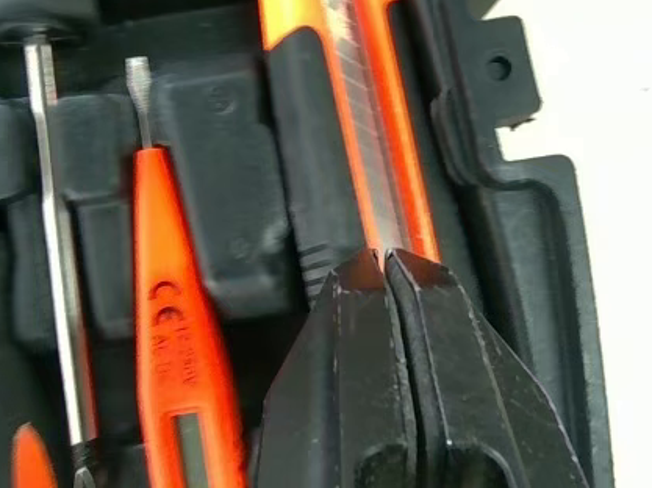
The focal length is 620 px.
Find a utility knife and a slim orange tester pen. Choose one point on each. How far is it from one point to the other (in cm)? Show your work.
Utility knife: at (333, 97), depth ≈ 11.6 cm
Slim orange tester pen: at (169, 333), depth ≈ 11.5 cm
Gap in the image plane ≈ 5.4 cm
Depth gap = 11.6 − 11.5 = 0.1 cm
Total distance = √(gap in the image plane² + depth gap²) = √(5.4² + 0.1²) = 5.4 cm
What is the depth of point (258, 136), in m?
0.117
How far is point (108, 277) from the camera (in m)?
0.119
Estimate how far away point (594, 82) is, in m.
0.133
